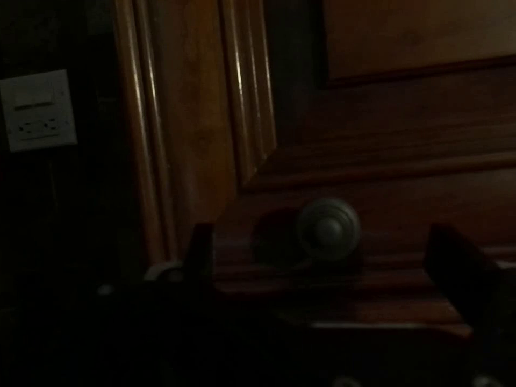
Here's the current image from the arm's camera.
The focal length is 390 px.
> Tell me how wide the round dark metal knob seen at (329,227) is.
1.0 inches
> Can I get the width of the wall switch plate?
4.4 inches
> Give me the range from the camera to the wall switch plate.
23.8 inches
